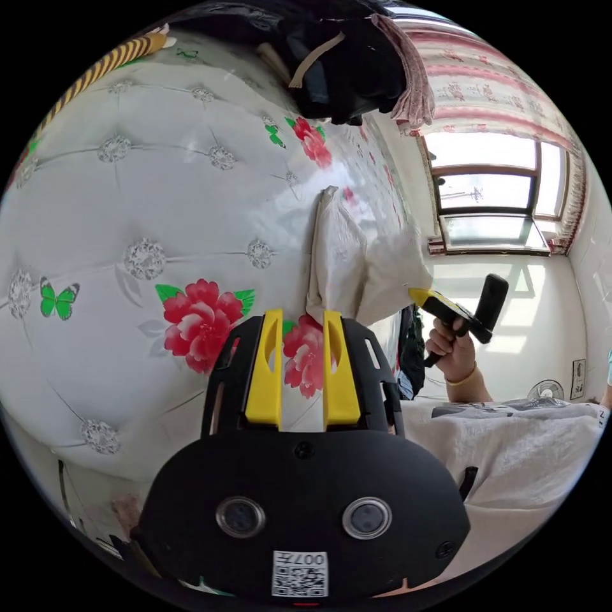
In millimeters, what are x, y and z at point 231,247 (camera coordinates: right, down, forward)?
(-74, -62, 159)

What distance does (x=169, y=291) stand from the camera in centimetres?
11.4

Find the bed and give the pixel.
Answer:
(128, 210)

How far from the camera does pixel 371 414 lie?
0.061 meters

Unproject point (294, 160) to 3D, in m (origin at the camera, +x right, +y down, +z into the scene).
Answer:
(-0.021, -0.247, 0.232)

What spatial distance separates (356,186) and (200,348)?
1.864ft

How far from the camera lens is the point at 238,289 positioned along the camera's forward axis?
166 mm

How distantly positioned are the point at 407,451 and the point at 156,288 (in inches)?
6.79

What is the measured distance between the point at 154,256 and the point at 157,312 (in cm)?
4.3

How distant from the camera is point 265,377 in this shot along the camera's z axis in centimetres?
7.6

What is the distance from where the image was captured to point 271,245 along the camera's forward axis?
20.0cm

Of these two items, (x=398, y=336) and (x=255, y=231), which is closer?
(x=255, y=231)

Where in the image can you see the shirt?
(356, 268)

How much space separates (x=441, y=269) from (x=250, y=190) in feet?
8.145

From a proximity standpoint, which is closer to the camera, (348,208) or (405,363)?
(348,208)

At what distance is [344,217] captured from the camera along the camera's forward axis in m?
0.345

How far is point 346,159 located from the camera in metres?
0.416

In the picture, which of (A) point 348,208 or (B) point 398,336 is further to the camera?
(B) point 398,336

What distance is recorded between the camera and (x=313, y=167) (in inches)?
10.81
